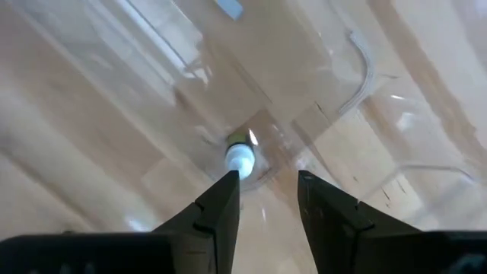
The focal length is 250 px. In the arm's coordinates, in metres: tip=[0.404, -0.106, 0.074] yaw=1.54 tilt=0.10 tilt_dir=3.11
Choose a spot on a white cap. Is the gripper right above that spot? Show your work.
White cap: pixel (240, 157)
Going straight down, the gripper lands at: (261, 136)
Offset right in the image ≈ -0.015 m
Offset up in the image ≈ -0.002 m
Image right, in the arm's axes = (cos(yaw), sin(yaw)) = (cos(1.54), sin(1.54)) = (0.031, 1.000)
Image up, in the arm's axes = (-sin(yaw), cos(yaw)) = (-1.000, 0.031)
Move = offset right × image right + offset up × image up = -0.015 × (0.031, 1.000) + (-0.002) × (-1.000, 0.031) = (0.002, -0.015) m
Target = tip + move = (0.404, -0.106) + (0.002, -0.015) = (0.406, -0.121) m
Length of the move = √(0.002² + (-0.015)²) = 0.015 m
Lined up (within 0.02 m)? 0.015 < 0.02, so yes
